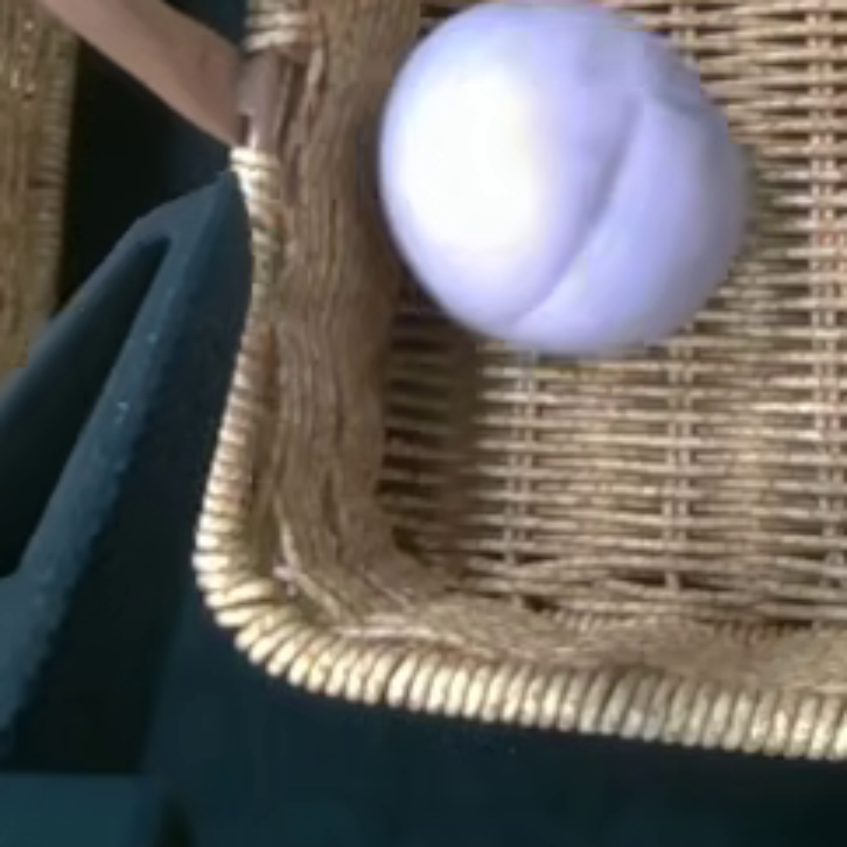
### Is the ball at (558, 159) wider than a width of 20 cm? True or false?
False

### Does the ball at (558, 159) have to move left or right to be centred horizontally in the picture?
left

